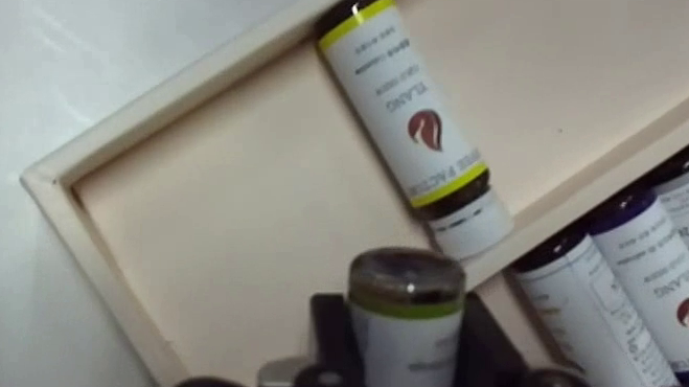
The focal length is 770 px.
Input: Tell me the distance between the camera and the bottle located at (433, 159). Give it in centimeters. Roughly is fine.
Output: Around 22 cm.
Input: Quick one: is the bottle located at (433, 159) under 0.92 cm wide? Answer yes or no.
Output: No.
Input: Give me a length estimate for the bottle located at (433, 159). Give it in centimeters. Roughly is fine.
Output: Around 8 cm.
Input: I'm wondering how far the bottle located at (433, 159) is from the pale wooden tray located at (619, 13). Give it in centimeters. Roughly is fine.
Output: Around 9 cm.
